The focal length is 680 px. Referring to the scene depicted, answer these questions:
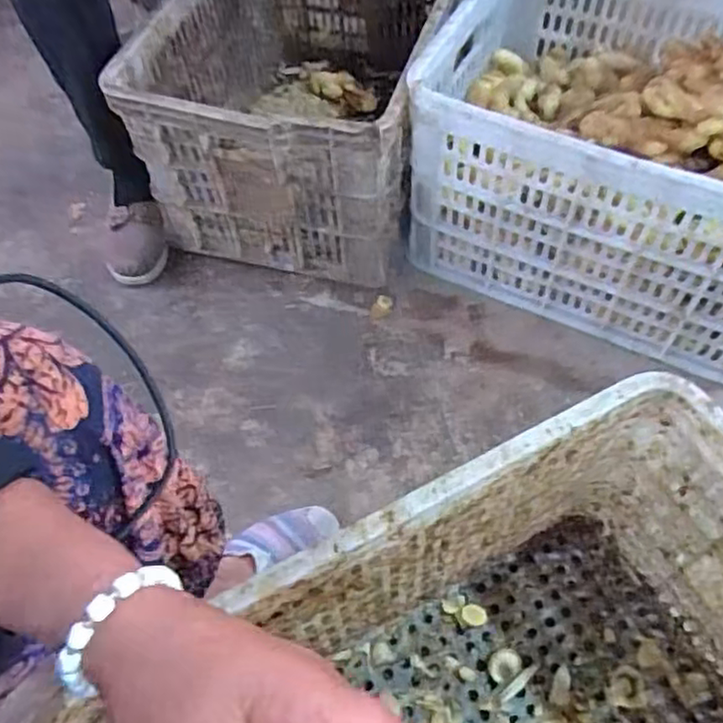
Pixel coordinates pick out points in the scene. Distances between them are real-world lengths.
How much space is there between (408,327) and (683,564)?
1.472 ft

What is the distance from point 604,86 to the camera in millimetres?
903

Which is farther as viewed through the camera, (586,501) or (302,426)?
(302,426)

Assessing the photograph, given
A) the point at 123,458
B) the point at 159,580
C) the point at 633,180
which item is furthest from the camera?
the point at 633,180

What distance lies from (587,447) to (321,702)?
1.307 feet

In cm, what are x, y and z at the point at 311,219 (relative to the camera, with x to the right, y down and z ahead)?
(-6.3, -18.0, 87.1)

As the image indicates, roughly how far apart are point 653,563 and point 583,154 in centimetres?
41.9

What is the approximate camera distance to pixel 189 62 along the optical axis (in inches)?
37.80

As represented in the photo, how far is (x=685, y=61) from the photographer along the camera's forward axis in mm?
811

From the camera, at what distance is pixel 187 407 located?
848 mm

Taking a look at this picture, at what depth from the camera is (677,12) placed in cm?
89.2

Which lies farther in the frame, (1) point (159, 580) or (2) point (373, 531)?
(2) point (373, 531)

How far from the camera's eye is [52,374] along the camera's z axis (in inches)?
14.14

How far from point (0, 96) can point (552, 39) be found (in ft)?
3.040

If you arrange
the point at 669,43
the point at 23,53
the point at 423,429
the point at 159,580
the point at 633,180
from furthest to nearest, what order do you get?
the point at 23,53 → the point at 669,43 → the point at 423,429 → the point at 633,180 → the point at 159,580

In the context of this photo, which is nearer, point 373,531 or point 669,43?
point 373,531

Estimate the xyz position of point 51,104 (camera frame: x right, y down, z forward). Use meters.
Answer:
(-0.506, -0.418, 1.128)

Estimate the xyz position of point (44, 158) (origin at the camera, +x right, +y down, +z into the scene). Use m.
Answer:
(-0.503, -0.321, 1.092)

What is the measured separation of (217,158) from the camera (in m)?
0.813

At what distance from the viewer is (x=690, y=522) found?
1.893ft

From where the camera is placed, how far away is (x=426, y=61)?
77.4cm

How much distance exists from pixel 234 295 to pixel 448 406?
0.339m

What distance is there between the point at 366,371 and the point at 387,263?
15.3cm
